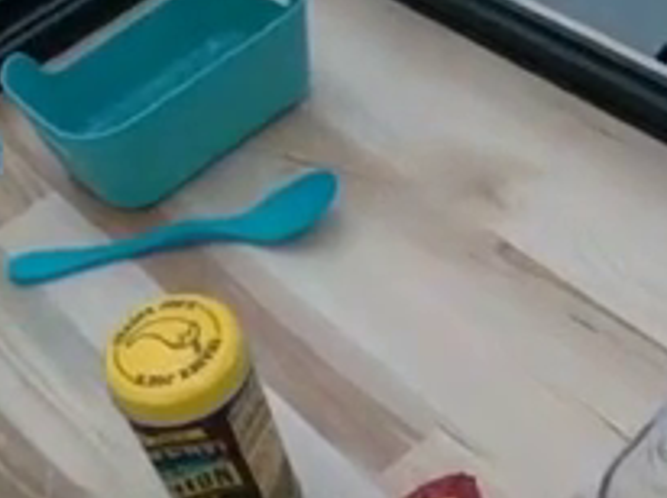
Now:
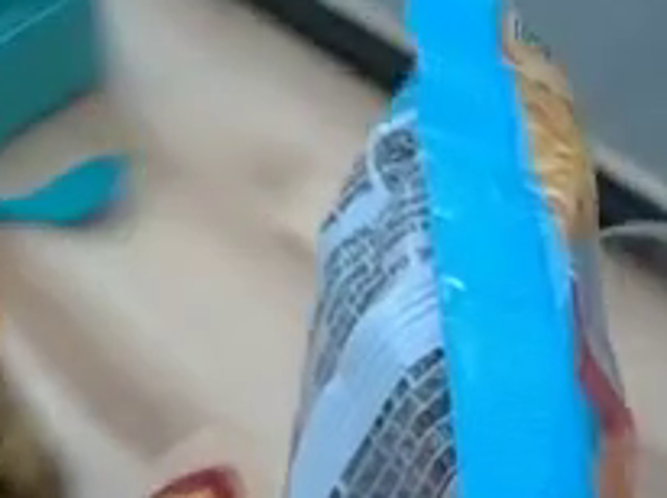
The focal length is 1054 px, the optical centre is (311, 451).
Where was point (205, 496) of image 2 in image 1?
out of view
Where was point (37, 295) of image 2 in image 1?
[254, 312]
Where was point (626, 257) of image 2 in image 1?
out of view
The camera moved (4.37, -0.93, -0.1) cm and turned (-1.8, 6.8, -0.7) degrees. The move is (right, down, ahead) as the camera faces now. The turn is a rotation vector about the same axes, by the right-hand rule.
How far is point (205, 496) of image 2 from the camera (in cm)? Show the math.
Match in image 1: out of view, so can't triangulate
Estimated depth ≈ 38.1 cm
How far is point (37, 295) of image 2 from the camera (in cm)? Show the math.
Match in image 1: (254, 312)
Lens distortion: small
Corrected for the turn = (254, 312) rotated by (1.8, -6.8, 0.7) degrees = (129, 275)
Disparity in x = 129 - 37 = 92 px
Pixels from centre = 129 - 311 = -182 px
Depth = (focal length × move right - pixels from centre × move ahead) / disparity = (1054 × 4.37 - (-182) × (-0.1)) / 92 = (4605.98 - 18.2) / 92 = 4587.78 / 92 = 49.9 cm
